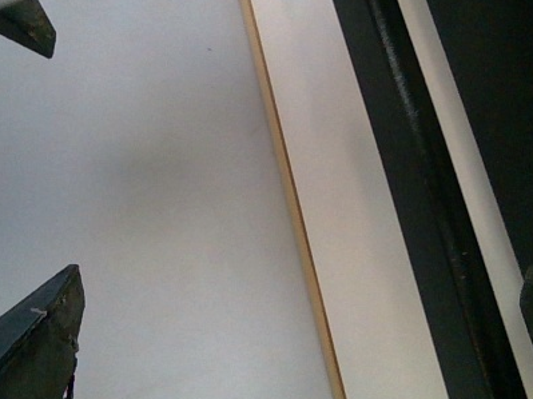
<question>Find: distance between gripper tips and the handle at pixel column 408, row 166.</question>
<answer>Around 3 cm, I'd say.</answer>
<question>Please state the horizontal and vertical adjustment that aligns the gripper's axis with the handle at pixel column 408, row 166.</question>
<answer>The gripper should go 2 cm to the right and 2 cm up.</answer>
